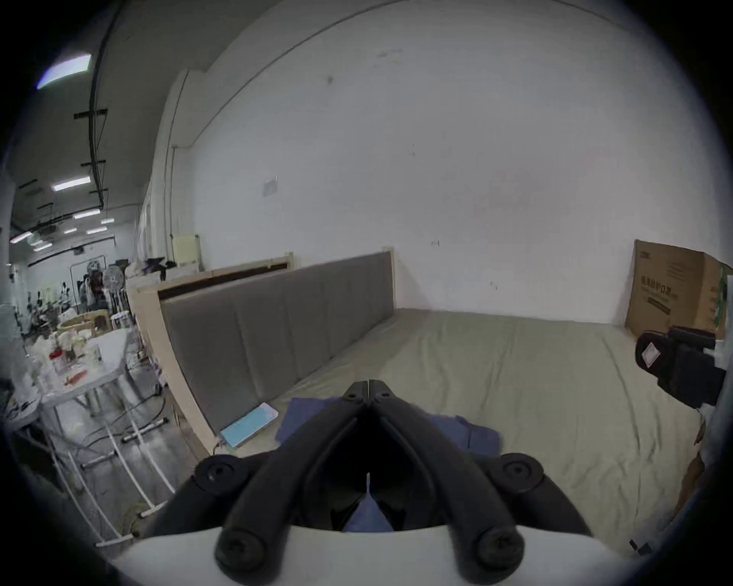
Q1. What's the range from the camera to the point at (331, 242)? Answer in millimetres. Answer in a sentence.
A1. Seen from the camera, the point at (331, 242) lies at a depth of 1475 millimeters.

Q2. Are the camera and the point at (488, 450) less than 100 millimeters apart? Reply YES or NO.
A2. NO.

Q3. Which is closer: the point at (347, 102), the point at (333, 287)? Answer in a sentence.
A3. Comparing the point at (347, 102) and the point at (333, 287), the smaller distance from the camera belongs to the point at (333, 287).

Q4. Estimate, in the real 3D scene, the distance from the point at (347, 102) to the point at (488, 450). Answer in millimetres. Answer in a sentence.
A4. Measured point to point, the point at (347, 102) and the point at (488, 450) are 1898 millimeters apart.

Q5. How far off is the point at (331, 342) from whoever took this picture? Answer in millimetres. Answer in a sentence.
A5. Seen from the camera, the point at (331, 342) lies at a depth of 781 millimeters.

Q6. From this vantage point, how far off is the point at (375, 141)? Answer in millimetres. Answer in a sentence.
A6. The point at (375, 141) has a depth from the camera of 1139 millimeters.

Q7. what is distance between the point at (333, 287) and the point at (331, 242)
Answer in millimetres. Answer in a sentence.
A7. Measured point to point, the point at (333, 287) and the point at (331, 242) are 784 millimeters apart.

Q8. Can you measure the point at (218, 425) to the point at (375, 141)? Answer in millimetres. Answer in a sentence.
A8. In the real scene, the point at (218, 425) and the point at (375, 141) are separated by 1539 millimeters, point to point.

